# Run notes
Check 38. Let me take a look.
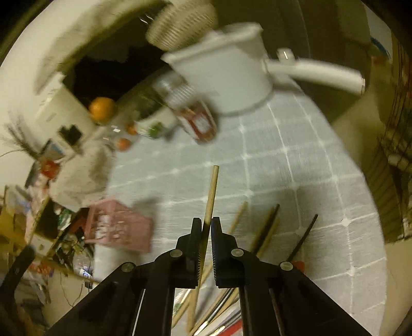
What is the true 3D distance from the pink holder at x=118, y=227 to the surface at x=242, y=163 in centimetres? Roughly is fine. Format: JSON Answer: {"result_cm": 23}
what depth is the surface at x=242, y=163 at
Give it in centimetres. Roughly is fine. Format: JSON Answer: {"result_cm": 27}
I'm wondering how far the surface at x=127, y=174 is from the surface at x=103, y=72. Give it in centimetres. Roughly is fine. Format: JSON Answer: {"result_cm": 35}
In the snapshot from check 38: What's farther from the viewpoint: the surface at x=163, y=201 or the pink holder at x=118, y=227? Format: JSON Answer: {"result": "surface at x=163, y=201"}
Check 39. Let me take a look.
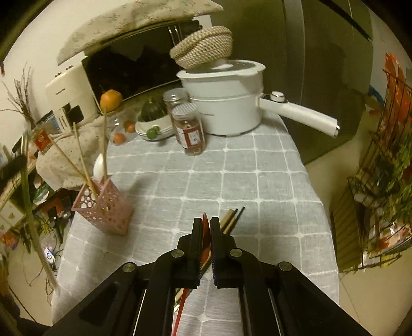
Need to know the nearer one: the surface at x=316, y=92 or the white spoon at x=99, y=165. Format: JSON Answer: {"result": "white spoon at x=99, y=165"}
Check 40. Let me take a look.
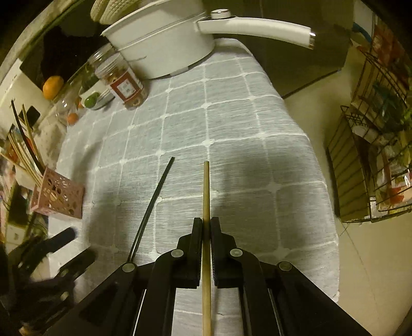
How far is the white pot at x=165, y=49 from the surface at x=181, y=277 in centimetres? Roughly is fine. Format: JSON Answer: {"result_cm": 34}
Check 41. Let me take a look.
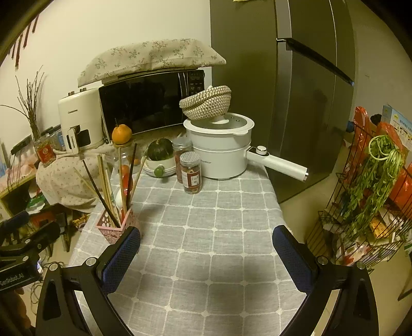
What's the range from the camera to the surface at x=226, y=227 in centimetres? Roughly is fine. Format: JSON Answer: {"result_cm": 39}
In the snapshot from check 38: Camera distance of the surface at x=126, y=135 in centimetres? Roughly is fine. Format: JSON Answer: {"result_cm": 47}
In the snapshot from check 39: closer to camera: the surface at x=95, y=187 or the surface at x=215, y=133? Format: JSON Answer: {"result": "surface at x=95, y=187"}
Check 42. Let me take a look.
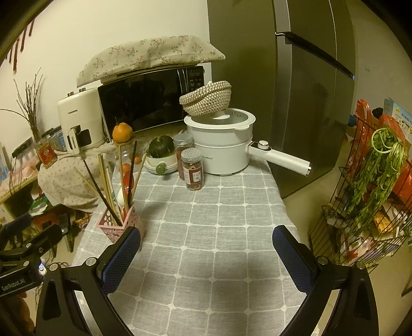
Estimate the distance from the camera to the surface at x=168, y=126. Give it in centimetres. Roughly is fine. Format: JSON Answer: {"result_cm": 68}
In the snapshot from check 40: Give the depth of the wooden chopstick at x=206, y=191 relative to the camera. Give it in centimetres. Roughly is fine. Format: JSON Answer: {"result_cm": 14}
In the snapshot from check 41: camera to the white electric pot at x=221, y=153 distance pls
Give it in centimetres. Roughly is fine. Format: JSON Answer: {"result_cm": 46}
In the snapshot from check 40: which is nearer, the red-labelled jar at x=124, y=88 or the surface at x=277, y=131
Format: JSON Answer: {"result": "surface at x=277, y=131"}
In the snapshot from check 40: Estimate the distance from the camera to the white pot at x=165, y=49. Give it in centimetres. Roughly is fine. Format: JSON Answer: {"result_cm": 21}
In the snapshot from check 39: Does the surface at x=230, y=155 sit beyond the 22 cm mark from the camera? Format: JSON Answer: {"result": true}
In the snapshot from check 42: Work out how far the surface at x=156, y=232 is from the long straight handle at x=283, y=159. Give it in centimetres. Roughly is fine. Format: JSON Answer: {"result_cm": 40}
